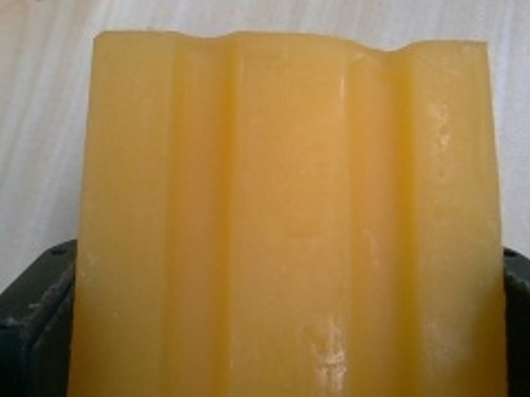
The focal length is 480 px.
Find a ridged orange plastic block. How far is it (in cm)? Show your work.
Pixel: (289, 375)
Opposite edges: (78, 267), (500, 267)
Size in pixels = 500 - 78 = 422 px
True size ≈ 6.7 cm
Depth = focal length · true size / size in pixels = 480 · 6.7 / 422 = 7.6 cm
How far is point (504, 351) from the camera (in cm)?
7.5
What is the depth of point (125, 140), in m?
0.08
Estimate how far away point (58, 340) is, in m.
0.07
